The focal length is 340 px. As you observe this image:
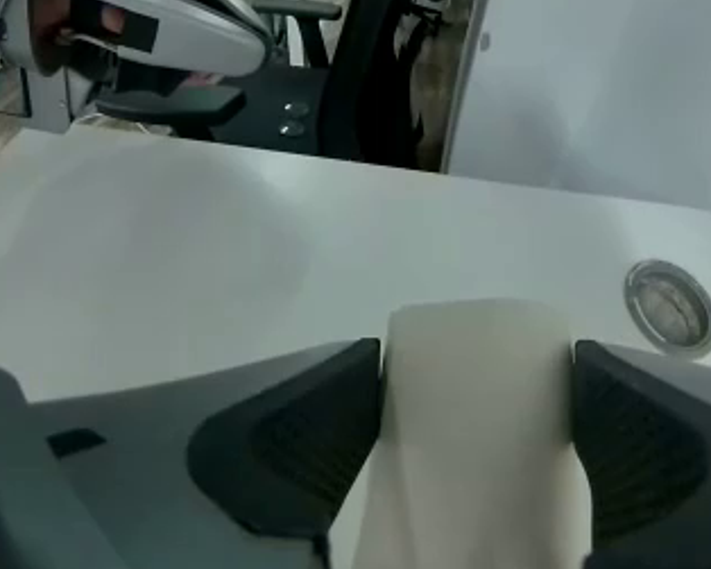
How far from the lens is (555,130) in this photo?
1.421 ft

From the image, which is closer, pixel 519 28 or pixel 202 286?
pixel 202 286

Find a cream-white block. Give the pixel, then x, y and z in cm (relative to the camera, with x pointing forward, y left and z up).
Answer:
[472, 483], at (8.3, -2.5, -5.2)

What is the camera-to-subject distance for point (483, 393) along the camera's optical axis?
8.6 centimetres

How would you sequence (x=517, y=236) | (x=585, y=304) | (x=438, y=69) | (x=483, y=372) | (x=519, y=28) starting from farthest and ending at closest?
(x=438, y=69), (x=519, y=28), (x=517, y=236), (x=585, y=304), (x=483, y=372)

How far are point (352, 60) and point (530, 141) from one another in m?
0.310

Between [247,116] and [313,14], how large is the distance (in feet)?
0.974

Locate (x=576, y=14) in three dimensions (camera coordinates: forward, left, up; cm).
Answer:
(27.7, -25.8, 33.4)

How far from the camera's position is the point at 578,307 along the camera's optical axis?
0.515 feet

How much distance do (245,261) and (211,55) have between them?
10.9cm

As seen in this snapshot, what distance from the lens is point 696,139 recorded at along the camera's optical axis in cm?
18.3

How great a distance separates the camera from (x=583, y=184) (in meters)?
0.421

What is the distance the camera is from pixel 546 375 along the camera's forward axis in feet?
0.286

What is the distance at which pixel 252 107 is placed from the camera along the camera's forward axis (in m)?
0.755

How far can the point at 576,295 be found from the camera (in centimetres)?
16.0

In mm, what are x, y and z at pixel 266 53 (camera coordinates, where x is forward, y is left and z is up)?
(170, 58, 121)

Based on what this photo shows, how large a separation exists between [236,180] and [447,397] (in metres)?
0.190

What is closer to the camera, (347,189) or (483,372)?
(483,372)
